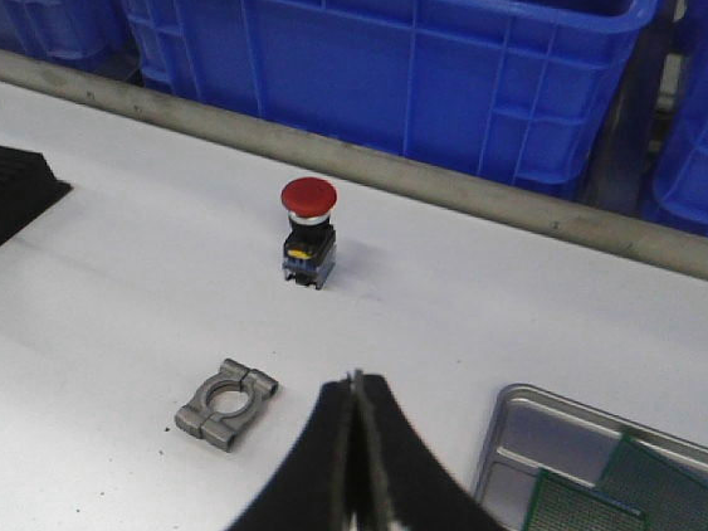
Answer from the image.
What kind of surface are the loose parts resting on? A flat white tabletop
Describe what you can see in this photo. A red mushroom-shaped push button and a grey ring-shaped part stand apart on a white work surface. Blue plastic bins line the back behind a raised edge, and a metallic tray with something green in it sits at the lower right. A dark, blurry pointed shape, probably part of the gripper, pokes in from the bottom.
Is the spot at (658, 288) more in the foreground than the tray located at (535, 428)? No
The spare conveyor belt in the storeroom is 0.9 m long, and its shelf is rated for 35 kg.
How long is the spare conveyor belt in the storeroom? The spare conveyor belt is 0.9 m long.
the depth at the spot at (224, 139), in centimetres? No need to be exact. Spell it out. Fifty-eight centimetres
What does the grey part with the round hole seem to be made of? Metal, by the look of it
